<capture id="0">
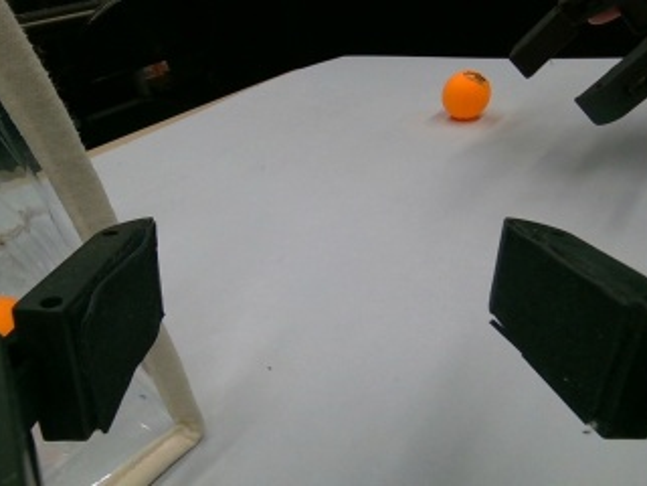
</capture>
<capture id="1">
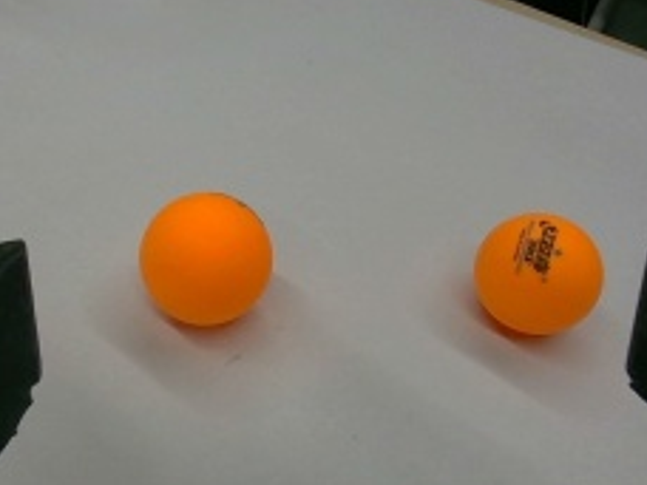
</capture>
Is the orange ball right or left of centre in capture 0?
right
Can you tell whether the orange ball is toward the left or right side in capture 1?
left
